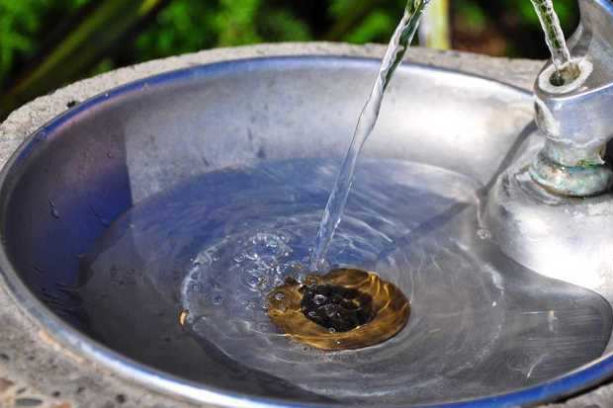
the spout nozzle distance from lens (centimeters) = 70.0
3D dist the drain located at (339, 309) to the spout nozzle located at (587, 96) (centimeters) = 15.1
the drain camera distance (centimeters) = 70.1
pixel (193, 186) z distance from camera (centimeters) = 76.4
distance from camera to pixel (273, 67) (centimeters) = 79.7
